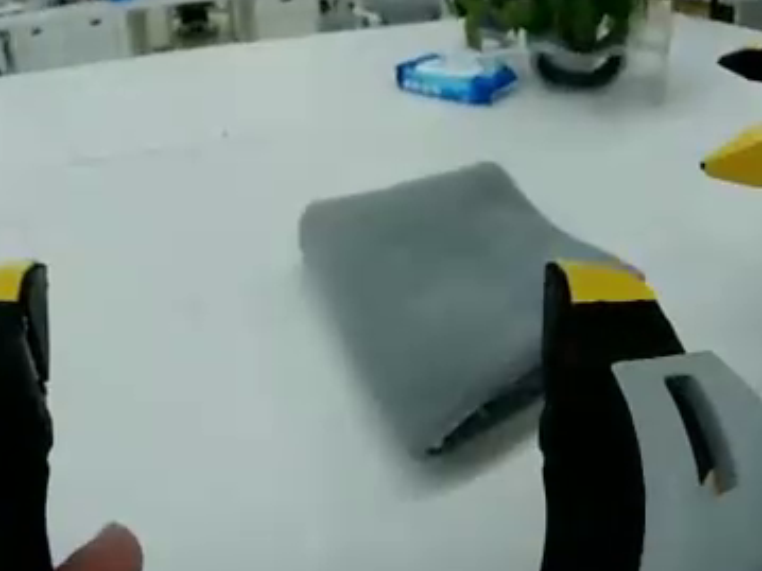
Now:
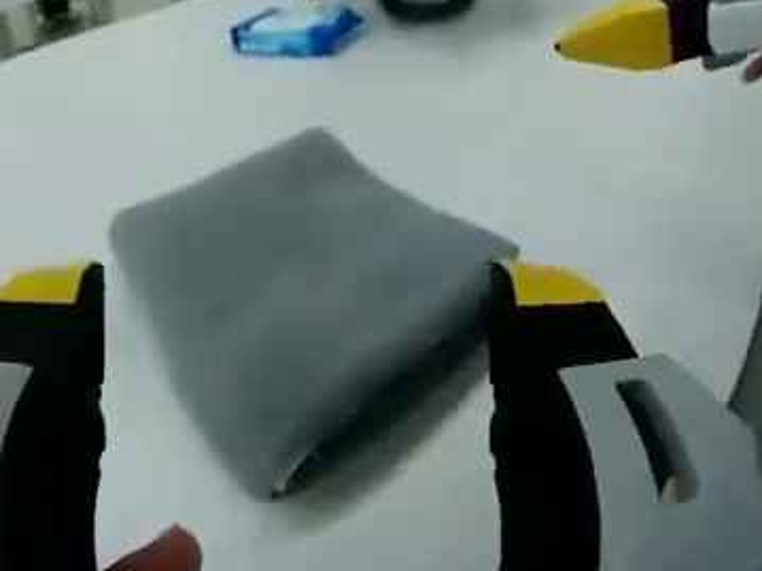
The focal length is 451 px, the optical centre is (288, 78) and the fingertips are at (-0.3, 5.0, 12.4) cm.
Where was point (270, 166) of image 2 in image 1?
[449, 187]
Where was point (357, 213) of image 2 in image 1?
[521, 237]
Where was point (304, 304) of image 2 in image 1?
[473, 300]
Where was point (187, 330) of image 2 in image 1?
[366, 309]
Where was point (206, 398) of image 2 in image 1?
[378, 366]
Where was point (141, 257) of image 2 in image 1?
[326, 245]
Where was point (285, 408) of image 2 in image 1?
[449, 380]
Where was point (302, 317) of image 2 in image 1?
[471, 310]
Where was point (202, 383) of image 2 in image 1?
[375, 353]
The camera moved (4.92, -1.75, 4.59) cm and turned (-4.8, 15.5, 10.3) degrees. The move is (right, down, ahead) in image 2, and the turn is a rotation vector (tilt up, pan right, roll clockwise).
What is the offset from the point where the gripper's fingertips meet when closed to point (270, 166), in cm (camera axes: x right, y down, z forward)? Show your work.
In image 1: (449, 187)
Lens distortion: too large to triangulate
Depth ~ 27.7 cm
Right of the camera = (x - centre x) * depth / focal length = (270 - 288) * 27.7 / 451 = -1.1 cm
Down from the camera = (y - centre y) * depth / focal length = (166 - 78) * 27.7 / 451 = 5.4 cm
Offset = (right, down, depth) - fingertips = (-1.1, 5.4, 27.7) - (-0.3, 5.0, 12.4) = (-0.8, 0.4, 15.3) cm
Between the fingers? no
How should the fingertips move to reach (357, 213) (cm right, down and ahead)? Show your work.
In image 1: (521, 237)
Lens distortion: too large to triangulate
Depth ~ 23.7 cm
Right of the camera ~ 3.8 cm
Down from the camera ~ 7.4 cm
Offset = (right, down, depth) - fingertips = (3.8, 7.4, 23.7) - (-0.3, 5.0, 12.4) = (4.1, 2.4, 11.3) cm
Between the fingers? no
